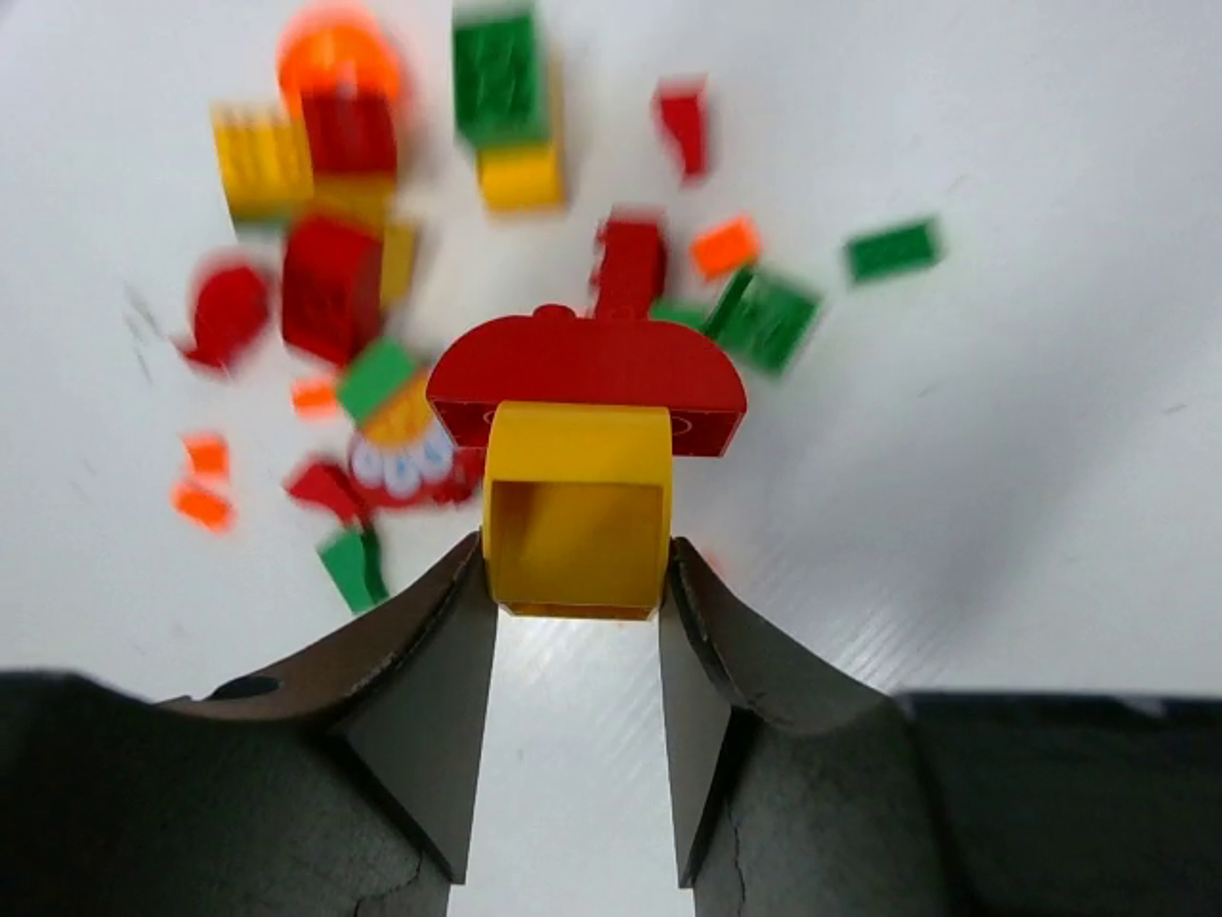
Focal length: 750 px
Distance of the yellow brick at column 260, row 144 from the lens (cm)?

~28.3 cm

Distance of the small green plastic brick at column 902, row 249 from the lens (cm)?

~27.1 cm

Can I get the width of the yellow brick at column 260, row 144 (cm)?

~3.3 cm

